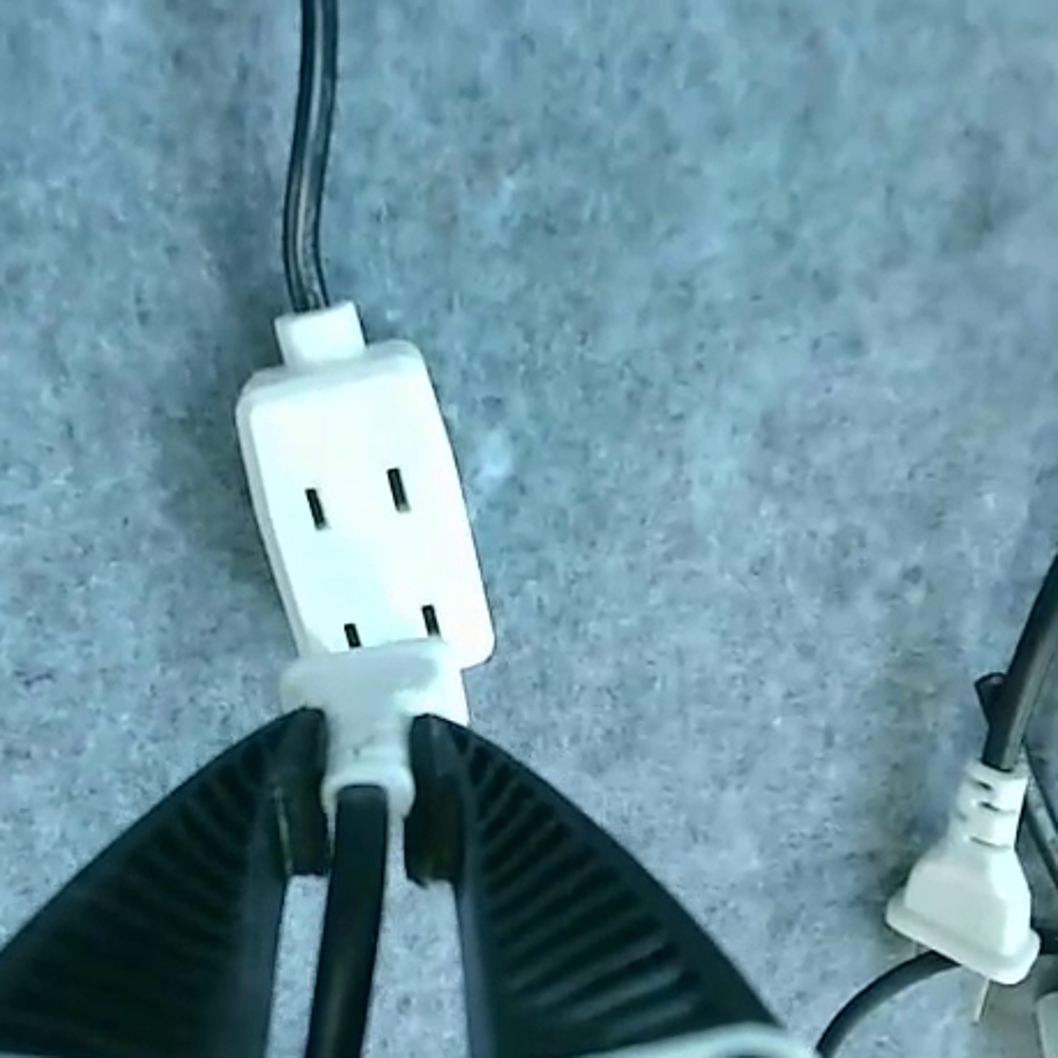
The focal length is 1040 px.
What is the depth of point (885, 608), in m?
0.180
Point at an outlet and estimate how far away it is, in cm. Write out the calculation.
Pixel: (366, 523)
Edge pixels: (256, 520), (459, 472)
Size in pixels = sqrt((459 - 256)^2 + (520 - 472)^2) = 209 px
Real size: about 3.0 cm
Distance = focal length * real size / size in pixels = 1040 * 3.0 / 209 = 14.9 cm
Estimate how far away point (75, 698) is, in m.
0.172
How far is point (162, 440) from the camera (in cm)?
16.0
